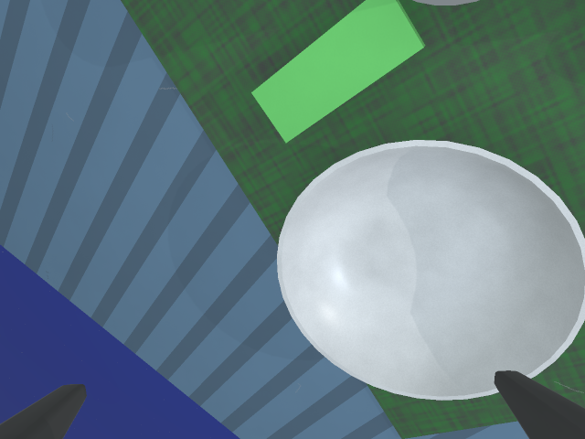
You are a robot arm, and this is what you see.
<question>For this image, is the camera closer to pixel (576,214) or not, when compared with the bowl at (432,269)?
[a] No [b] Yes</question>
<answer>b</answer>
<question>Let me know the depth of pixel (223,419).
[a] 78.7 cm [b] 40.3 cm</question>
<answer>b</answer>
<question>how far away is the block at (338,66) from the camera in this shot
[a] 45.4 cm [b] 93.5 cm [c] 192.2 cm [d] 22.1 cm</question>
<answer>d</answer>
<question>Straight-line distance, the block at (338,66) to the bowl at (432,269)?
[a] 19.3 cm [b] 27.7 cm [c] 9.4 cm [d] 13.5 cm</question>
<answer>d</answer>
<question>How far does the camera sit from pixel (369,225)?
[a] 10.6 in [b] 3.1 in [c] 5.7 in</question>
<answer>a</answer>
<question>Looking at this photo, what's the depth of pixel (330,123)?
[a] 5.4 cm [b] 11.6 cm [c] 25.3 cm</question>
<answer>c</answer>
